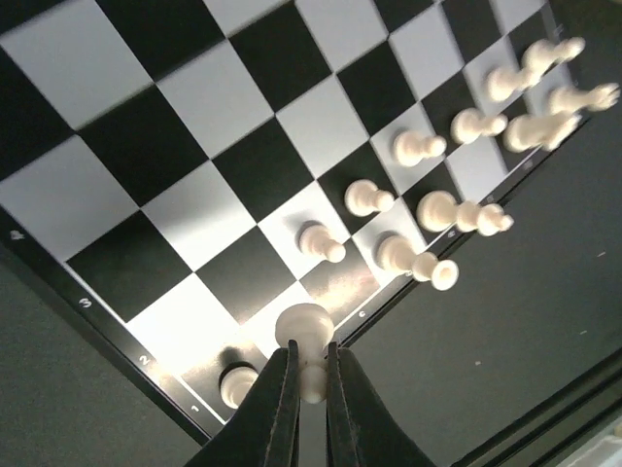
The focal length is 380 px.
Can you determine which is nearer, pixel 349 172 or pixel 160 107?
pixel 160 107

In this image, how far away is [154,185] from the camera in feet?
0.458

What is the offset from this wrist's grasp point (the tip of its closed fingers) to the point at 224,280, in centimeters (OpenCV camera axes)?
(-3.6, -1.5, 6.0)

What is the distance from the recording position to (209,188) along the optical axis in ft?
0.483

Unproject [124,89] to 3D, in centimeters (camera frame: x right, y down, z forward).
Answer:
(-6.5, -5.1, 13.1)

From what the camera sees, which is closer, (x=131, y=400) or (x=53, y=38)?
(x=53, y=38)

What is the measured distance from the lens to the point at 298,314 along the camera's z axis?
98mm

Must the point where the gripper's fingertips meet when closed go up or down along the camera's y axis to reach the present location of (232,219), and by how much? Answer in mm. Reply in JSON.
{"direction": "up", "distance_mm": 40}

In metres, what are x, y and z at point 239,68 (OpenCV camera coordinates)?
(-0.028, -0.063, 0.144)

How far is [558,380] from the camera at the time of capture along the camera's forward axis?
0.287 m

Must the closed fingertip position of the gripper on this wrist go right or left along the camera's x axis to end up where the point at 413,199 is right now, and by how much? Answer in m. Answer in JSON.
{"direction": "right", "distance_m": 0.048}

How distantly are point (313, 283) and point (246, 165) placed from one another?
6.0cm

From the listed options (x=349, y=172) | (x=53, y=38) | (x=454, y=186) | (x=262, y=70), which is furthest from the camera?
(x=454, y=186)

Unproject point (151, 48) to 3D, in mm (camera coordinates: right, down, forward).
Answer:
(-56, -65, 131)

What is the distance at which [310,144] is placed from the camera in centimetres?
16.0

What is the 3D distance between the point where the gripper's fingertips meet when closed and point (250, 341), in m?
0.076

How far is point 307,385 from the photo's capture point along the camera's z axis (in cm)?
8.5

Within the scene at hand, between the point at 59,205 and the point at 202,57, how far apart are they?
72 millimetres

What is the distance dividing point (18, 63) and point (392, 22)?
0.141m

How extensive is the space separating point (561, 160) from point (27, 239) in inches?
11.29

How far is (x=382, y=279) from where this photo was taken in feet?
0.610

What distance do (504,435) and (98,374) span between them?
0.887ft

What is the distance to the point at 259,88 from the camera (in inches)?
5.82

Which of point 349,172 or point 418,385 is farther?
point 418,385

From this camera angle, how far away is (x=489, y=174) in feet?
0.662

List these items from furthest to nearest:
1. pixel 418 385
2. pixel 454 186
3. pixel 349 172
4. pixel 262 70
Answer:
pixel 418 385 > pixel 454 186 > pixel 349 172 > pixel 262 70

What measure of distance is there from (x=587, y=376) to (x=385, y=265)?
0.243 metres
